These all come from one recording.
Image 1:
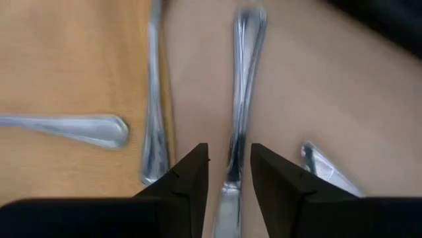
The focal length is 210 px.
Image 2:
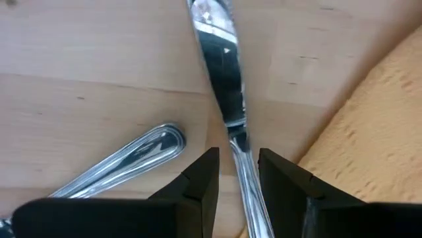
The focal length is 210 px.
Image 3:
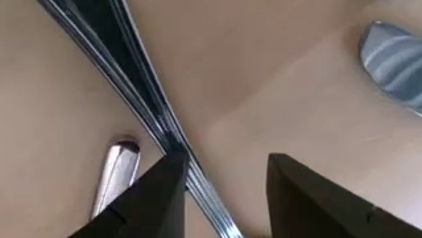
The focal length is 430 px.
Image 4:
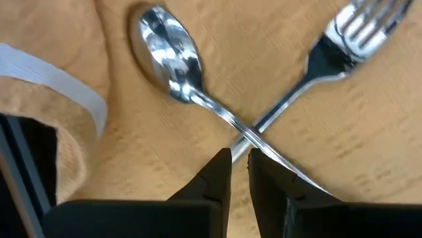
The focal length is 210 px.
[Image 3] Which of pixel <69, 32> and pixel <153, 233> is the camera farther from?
pixel <69, 32>

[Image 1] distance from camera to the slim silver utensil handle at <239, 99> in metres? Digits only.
0.142

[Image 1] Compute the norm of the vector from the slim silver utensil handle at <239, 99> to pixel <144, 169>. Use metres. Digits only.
0.077

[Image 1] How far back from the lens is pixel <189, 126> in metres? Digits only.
0.143

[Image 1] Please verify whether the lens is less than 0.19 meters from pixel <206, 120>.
yes

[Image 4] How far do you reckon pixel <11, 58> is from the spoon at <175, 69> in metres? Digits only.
0.066

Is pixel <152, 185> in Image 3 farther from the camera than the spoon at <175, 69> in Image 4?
no

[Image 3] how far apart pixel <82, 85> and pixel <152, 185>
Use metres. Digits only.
0.033

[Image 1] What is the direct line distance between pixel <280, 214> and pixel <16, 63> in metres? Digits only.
0.185

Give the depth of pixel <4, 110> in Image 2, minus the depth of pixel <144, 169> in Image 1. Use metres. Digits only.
-0.034

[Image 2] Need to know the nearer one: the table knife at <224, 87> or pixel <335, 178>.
table knife at <224, 87>

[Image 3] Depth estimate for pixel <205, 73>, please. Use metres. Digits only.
0.104

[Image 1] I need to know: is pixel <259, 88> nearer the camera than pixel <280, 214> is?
no

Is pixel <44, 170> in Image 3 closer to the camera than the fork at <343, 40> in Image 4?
no

